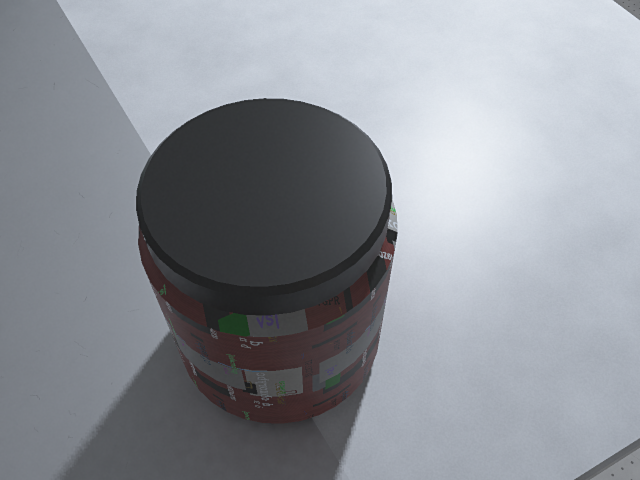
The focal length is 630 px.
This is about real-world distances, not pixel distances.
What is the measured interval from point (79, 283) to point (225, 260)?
14.3cm

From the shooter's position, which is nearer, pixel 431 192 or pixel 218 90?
pixel 431 192

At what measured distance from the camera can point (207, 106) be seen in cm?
36.3

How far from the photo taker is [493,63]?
385mm

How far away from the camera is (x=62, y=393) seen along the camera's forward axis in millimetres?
264

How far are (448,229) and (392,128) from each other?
74 mm

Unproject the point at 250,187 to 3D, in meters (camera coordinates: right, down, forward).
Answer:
(-0.022, -0.016, 0.196)

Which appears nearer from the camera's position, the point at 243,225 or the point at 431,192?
the point at 243,225

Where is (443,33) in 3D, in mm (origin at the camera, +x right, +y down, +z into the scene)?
(78, -131, 402)

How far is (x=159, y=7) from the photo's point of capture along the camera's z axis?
1.370ft

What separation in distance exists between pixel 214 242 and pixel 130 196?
0.157 meters

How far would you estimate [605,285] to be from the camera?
294 mm

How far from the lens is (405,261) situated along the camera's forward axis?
30.2 cm

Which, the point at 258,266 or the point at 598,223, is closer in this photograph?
the point at 258,266

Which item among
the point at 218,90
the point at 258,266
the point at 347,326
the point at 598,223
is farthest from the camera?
the point at 218,90

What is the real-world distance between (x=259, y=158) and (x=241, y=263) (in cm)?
4.0

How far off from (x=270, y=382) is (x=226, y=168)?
74 millimetres

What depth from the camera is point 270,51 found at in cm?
39.2

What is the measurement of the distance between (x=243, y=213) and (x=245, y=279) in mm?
23

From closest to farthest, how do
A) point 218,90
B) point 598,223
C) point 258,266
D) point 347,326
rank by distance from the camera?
point 258,266, point 347,326, point 598,223, point 218,90

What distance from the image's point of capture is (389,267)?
20.7cm

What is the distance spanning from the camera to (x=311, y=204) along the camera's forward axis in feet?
0.631

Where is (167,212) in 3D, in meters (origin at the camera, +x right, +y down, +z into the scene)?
(-0.046, -0.008, 0.190)
